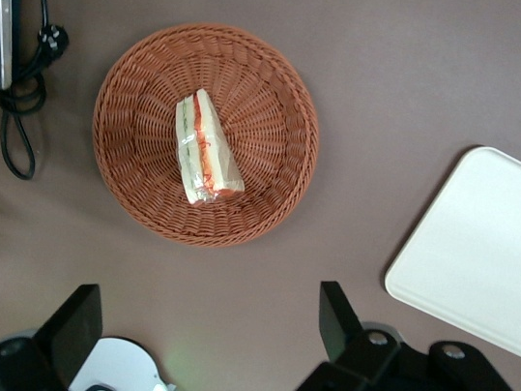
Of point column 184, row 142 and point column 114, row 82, point column 114, row 82 is lower.
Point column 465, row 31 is 0 cm above the table.
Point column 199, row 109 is 5 cm above the table.
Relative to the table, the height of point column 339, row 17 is 0 cm.
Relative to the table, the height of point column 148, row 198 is 3 cm.
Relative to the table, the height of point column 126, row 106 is 3 cm.
